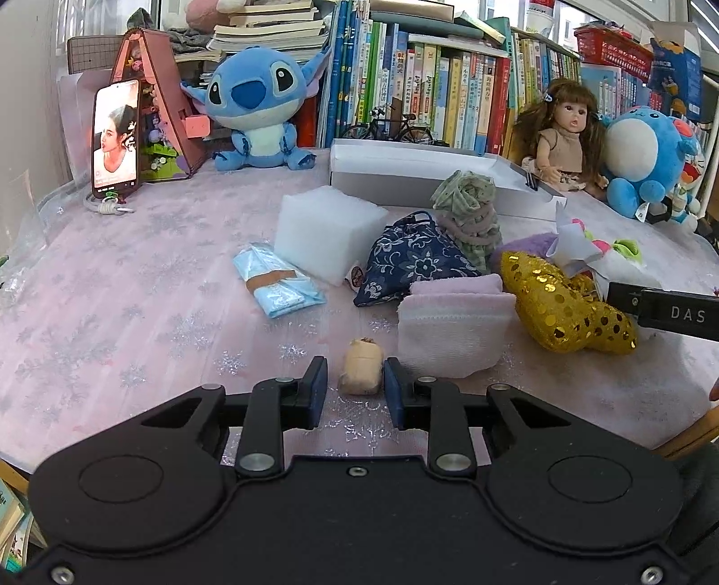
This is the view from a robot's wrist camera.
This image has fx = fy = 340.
Operator: camera to the spot at pixel (x=420, y=20) distance pls
A: 150 millimeters
B: 85 millimeters
C: 266 millimeters
D: 469 millimeters
Robot: D
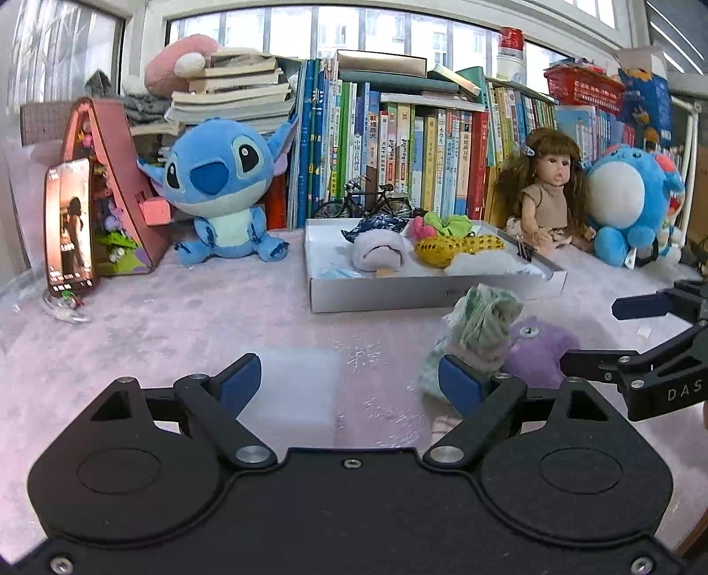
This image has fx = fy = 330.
Operator: camera to the spot at pixel (x=494, y=128) distance pls
A: 205 millimeters
B: 347 millimeters
C: 589 millimeters
Robot: C
